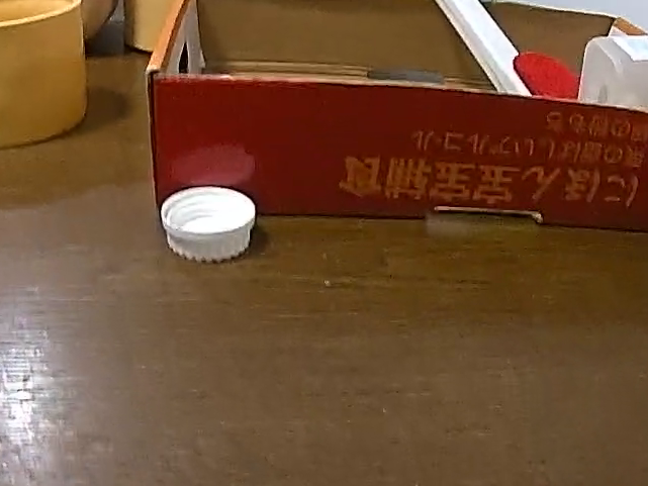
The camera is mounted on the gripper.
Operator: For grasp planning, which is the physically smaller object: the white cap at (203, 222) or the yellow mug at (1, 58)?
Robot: white cap
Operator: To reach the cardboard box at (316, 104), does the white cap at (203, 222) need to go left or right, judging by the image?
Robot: right
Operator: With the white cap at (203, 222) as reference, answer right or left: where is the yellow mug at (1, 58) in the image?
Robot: left
